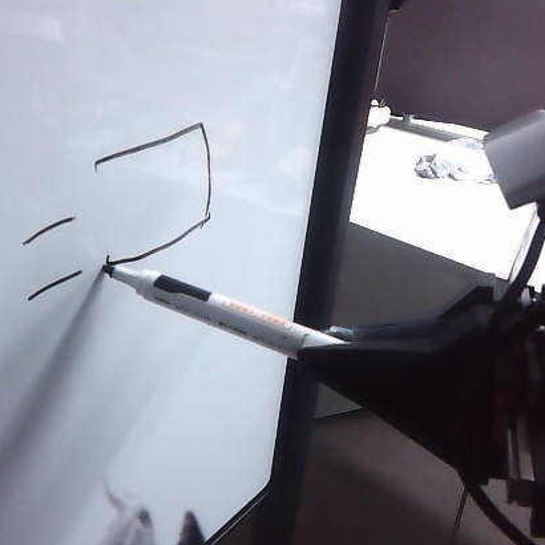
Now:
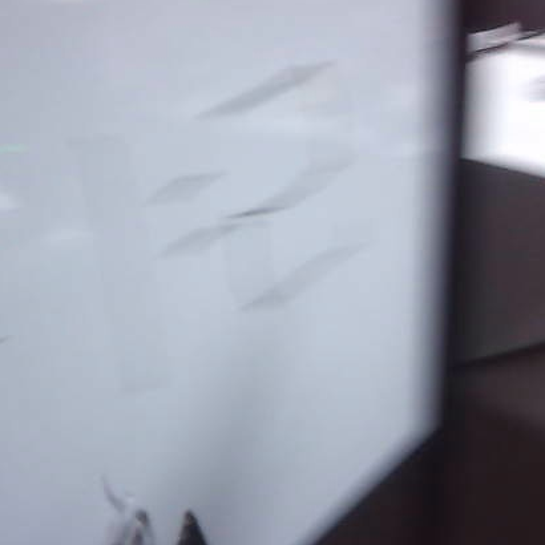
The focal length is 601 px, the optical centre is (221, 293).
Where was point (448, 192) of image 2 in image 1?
[318, 256]
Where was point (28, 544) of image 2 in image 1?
out of view
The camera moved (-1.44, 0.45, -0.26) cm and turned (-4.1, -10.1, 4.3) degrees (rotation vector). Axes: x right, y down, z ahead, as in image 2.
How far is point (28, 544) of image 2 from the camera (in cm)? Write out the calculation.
Match in image 1: out of view, so can't triangulate
Depth by eye ≈ 27.7 cm
